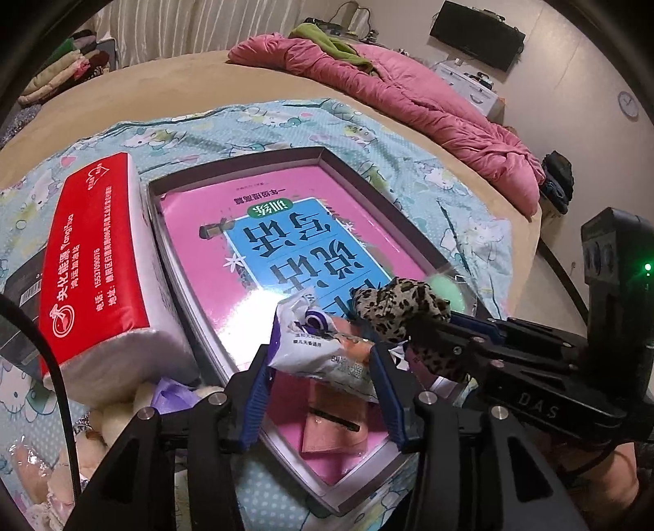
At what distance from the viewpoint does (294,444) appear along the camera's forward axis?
0.439ft

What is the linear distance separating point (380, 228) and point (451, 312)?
0.143 m

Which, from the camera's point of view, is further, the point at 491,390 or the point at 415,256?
the point at 415,256

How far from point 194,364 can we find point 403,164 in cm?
40.2

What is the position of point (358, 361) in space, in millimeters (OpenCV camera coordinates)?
(16, 35, 112)

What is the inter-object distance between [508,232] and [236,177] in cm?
42.8

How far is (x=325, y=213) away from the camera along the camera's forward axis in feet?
0.859

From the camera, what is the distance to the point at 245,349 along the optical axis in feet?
0.532

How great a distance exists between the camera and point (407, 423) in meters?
0.065

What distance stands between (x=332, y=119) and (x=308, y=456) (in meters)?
0.555

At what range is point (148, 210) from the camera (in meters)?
0.167

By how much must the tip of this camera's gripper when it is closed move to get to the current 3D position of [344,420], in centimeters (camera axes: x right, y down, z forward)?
(1.2, 4.7, 0.6)

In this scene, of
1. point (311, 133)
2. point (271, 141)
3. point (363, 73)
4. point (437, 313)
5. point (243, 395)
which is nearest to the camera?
point (243, 395)

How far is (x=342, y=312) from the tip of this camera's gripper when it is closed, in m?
0.073

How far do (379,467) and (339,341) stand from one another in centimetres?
9.6

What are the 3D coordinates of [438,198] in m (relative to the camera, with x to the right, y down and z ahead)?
(0.184, -0.140, 0.358)

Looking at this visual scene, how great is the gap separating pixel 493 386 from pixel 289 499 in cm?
13.9

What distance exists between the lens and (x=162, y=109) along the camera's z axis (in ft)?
1.118

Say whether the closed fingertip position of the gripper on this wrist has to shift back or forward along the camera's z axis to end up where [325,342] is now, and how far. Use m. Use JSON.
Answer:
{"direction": "back", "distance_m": 0.022}

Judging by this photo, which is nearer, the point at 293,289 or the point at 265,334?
the point at 265,334

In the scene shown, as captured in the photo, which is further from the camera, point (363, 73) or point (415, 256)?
point (363, 73)

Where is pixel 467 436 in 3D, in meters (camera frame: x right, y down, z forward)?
(0.044, 0.047, 0.058)

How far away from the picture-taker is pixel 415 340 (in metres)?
0.146

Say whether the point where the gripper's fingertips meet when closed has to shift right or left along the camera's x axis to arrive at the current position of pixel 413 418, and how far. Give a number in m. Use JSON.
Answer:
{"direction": "right", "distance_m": 0.028}

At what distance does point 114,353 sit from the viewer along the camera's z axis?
0.074m

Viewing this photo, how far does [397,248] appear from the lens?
0.868 feet

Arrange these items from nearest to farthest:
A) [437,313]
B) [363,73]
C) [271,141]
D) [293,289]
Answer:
[437,313]
[293,289]
[271,141]
[363,73]
